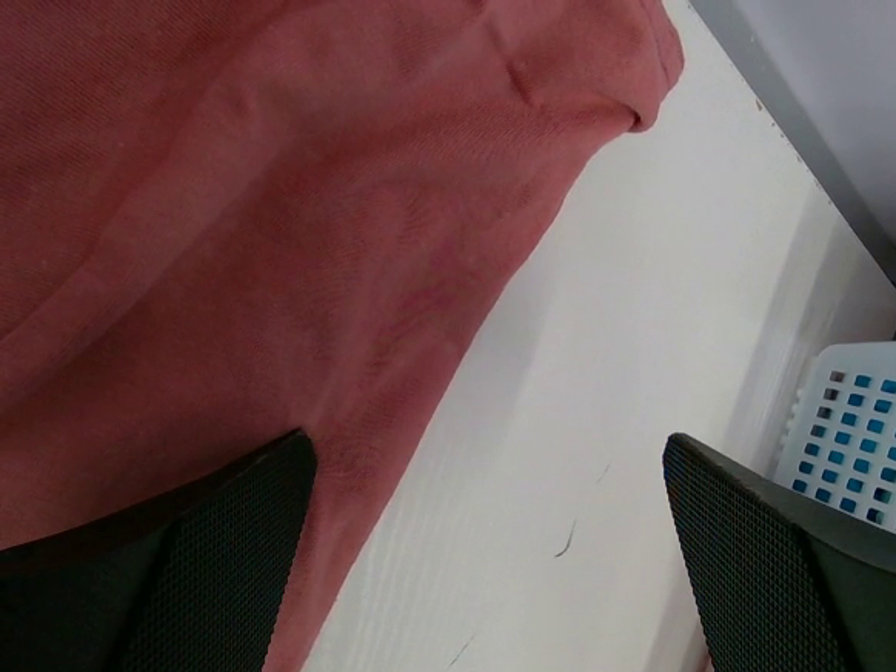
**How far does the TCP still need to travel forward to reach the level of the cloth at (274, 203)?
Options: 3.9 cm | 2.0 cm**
2.0 cm

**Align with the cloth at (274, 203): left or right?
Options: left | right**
left

